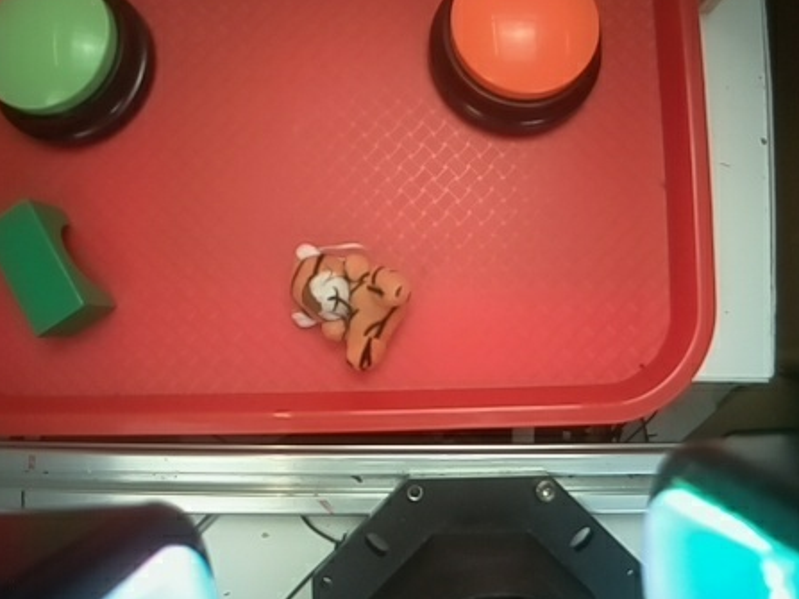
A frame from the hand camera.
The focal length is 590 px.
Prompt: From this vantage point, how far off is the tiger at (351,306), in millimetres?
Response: Approx. 267mm

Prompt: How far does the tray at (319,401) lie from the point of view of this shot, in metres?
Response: Approx. 0.288m

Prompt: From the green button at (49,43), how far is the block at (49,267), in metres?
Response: Approx. 0.105m

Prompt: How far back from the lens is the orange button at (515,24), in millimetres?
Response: Approx. 264mm

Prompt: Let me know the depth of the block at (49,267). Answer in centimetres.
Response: Approx. 26.4cm

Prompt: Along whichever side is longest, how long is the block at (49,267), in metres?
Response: Approx. 0.064m

